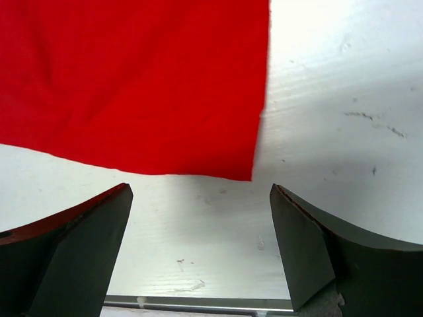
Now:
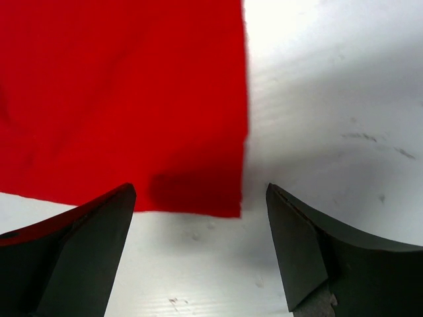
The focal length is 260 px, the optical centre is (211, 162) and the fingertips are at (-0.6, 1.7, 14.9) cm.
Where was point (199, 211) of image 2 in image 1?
[214, 176]
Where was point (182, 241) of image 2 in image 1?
[194, 204]
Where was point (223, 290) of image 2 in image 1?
[227, 252]
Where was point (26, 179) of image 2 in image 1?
[59, 140]
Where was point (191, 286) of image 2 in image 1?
[198, 247]
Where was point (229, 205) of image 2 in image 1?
[242, 170]
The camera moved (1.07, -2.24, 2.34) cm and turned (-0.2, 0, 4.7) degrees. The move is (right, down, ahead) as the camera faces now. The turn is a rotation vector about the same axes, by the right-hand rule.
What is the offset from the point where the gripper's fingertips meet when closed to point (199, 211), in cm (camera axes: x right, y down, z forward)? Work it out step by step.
In image 1: (214, 176)
Lens distortion: small
Without the rotation = (214, 176) rotated by (0.2, 0, -4.7) degrees = (215, 175)
Parallax in y = 175 - 211 = -36 px
Pixels from centre = 175 - 162 = 13 px
Depth = (focal length · move down - pixels from centre · move ahead) / parallax = (260 · (-2.24) - 13 · 2.34) / (-36) = (-582.4 - 30.42) / (-36) = -612.82 / (-36) = 17.0 cm
Right of the camera = (x - centre x) · depth / focal length = (199 - 211) · 17.0 / 260 = -0.8 cm
Down from the camera = (y - centre y) · depth / focal length = (211 - 162) · 17.0 / 260 = 3.2 cm
From the fingertips = (right, down, depth) - fingertips = (-0.8, 3.2, 17.0) - (-0.6, 1.7, 14.9) = (-0.2, 1.5, 2.1) cm
Between the fingers? no
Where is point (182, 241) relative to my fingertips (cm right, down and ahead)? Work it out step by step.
In image 1: (194, 204)
Lens distortion: small
Without the rotation = (194, 204) rotated by (0.2, 0, -4.7) degrees = (197, 204)
Parallax in y = 204 - 241 = -37 px
Pixels from centre = 204 - 162 = 42 px
Depth = (focal length · move down - pixels from centre · move ahead) / parallax = (260 · (-2.24) - 42 · 2.34) / (-37) = (-582.4 - 98.28) / (-37) = -680.68 / (-37) = 18.4 cm
Right of the camera = (x - centre x) · depth / focal length = (182 - 211) · 18.4 / 260 = -2.1 cm
Down from the camera = (y - centre y) · depth / focal length = (241 - 162) · 18.4 / 260 = 5.6 cm
From the fingertips = (right, down, depth) - fingertips = (-2.1, 5.6, 18.4) - (-0.6, 1.7, 14.9) = (-1.5, 3.9, 3.5) cm
Between the fingers? no
